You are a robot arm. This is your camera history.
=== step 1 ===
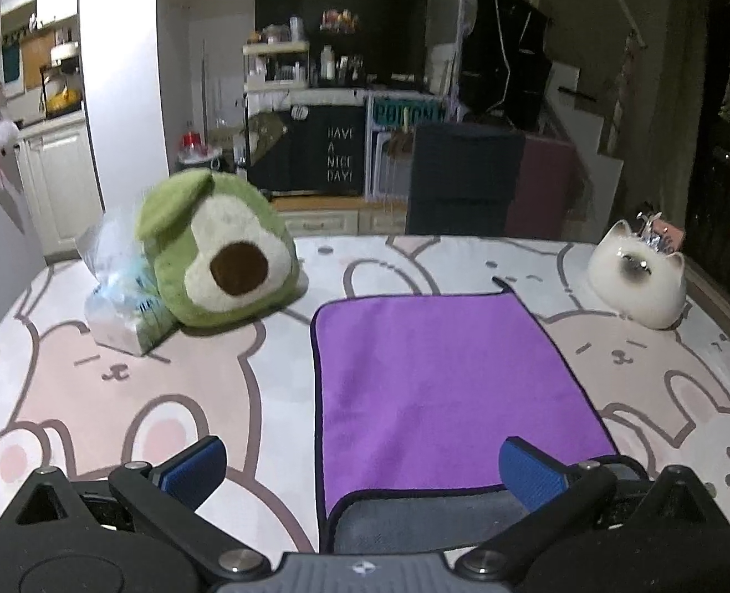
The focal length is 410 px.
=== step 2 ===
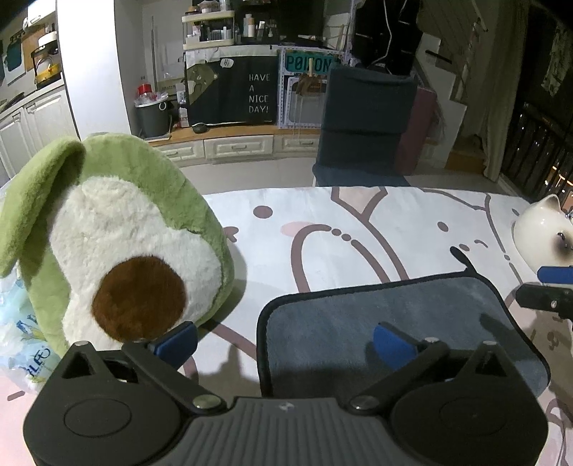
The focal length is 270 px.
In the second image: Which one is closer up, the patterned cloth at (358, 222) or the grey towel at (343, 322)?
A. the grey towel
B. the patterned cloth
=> A
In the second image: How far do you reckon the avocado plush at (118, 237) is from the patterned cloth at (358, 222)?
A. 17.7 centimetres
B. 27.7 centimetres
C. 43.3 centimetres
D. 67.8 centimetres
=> B
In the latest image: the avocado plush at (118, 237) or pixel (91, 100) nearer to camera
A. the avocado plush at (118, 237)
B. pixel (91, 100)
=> A
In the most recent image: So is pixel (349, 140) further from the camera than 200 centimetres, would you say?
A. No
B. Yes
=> A
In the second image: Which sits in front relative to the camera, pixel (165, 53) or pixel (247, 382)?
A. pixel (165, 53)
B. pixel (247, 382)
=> B
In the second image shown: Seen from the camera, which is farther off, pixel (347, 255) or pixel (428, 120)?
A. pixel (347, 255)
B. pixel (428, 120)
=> B
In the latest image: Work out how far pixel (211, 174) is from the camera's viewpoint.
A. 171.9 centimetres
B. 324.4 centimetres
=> A
